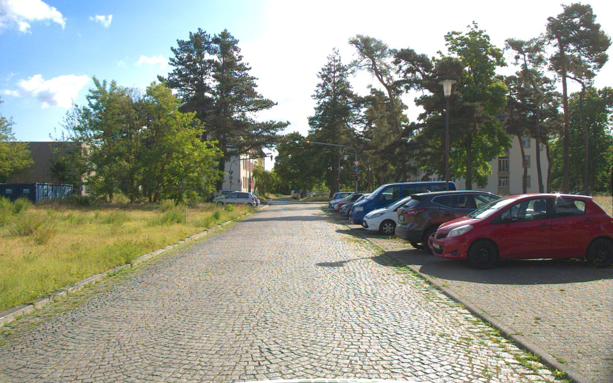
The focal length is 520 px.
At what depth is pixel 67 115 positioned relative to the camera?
42.0 m

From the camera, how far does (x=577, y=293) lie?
8.00 m

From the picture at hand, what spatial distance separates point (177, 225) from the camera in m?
20.8

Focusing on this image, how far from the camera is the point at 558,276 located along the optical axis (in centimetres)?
953

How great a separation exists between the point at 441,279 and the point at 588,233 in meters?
3.67

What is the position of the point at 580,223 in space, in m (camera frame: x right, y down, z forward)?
(5.60, 0.70, 10.74)

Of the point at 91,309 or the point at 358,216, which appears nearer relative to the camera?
the point at 91,309

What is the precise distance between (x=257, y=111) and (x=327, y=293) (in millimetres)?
61682

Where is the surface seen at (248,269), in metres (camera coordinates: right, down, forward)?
(-1.26, 1.55, 10.33)

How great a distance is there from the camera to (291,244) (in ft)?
49.6

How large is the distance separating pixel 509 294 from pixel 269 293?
3.71m

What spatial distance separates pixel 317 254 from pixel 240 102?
180 ft

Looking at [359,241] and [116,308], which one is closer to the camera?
[116,308]

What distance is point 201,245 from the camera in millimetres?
15488

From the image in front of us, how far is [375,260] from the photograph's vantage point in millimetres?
12122

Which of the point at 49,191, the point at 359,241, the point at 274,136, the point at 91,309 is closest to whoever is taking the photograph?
the point at 91,309

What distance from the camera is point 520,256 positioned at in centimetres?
1072

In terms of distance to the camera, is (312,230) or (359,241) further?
(312,230)

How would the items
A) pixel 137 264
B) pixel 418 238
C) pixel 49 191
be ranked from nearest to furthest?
pixel 137 264, pixel 418 238, pixel 49 191

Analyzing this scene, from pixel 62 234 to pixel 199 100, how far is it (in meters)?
42.9

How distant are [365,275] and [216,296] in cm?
312

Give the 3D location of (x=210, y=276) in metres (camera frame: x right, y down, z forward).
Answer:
(-1.90, 1.58, 9.70)

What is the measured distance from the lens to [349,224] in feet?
84.5
